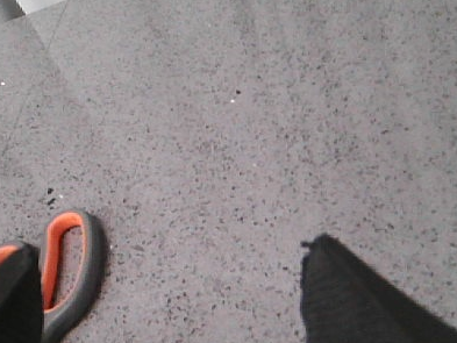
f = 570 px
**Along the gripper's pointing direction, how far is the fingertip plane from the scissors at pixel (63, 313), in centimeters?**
About 11.9 cm, forward only.

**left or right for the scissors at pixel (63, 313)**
Going by the photo, left.

